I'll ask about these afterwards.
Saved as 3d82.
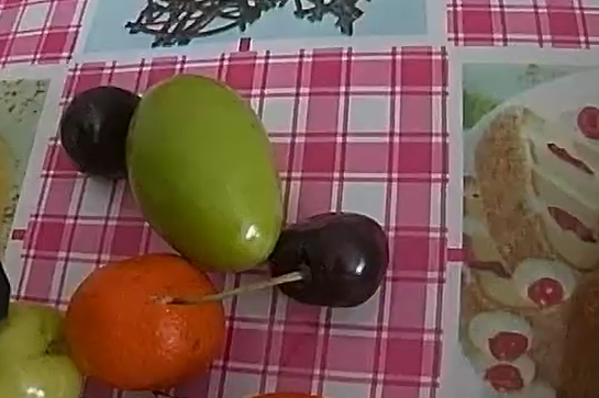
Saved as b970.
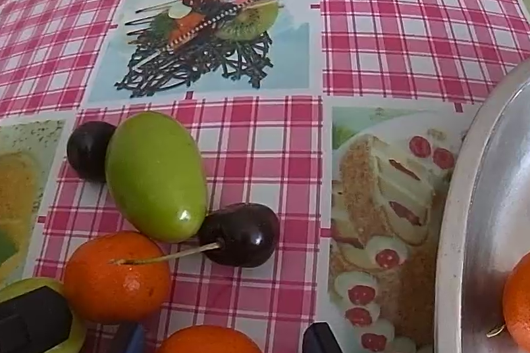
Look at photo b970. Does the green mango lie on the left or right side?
left
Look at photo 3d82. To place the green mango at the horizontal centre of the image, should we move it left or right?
right
